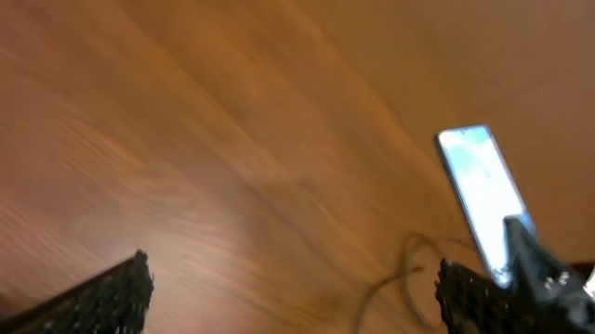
Query: Is the phone less than 6 inches from the gripper's fingertips? Reply YES or NO.
Result: NO
